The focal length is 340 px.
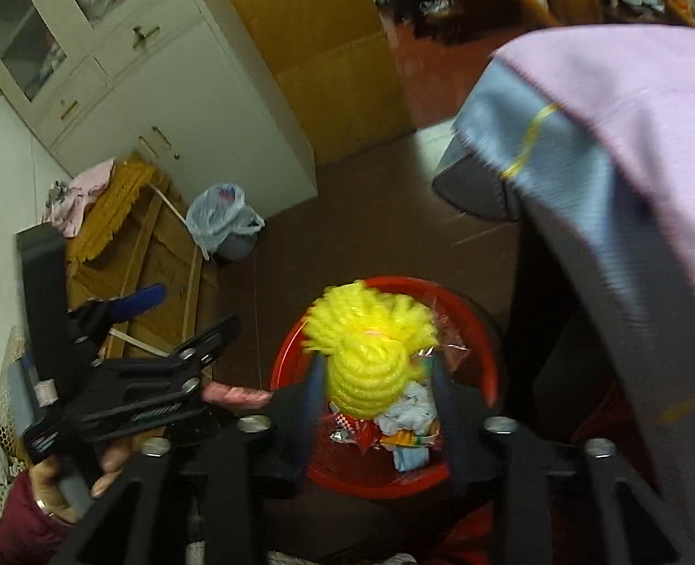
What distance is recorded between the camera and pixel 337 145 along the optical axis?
1589 millimetres

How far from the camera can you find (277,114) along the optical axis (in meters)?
1.150

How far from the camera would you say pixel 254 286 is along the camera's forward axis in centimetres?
123.1

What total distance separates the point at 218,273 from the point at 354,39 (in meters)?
1.147

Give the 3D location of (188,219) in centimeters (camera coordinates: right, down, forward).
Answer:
(-59.6, -22.8, 115.7)

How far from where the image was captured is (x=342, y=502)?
0.726 meters

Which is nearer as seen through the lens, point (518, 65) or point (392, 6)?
point (518, 65)

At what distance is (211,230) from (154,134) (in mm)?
424

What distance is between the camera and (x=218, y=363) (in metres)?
1.095

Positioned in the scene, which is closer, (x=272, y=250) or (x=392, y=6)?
(x=272, y=250)

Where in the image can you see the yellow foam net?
(373,346)

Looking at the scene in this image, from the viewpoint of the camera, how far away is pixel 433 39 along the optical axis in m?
2.370

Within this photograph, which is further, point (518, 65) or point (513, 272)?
point (513, 272)

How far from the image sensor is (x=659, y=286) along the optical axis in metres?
0.082

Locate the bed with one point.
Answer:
(682, 175)

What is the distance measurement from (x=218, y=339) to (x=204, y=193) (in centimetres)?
119.4

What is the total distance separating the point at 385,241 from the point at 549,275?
2.777 ft

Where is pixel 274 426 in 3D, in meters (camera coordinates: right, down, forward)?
(-0.020, 0.038, 0.082)

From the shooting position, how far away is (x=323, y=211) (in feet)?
4.386
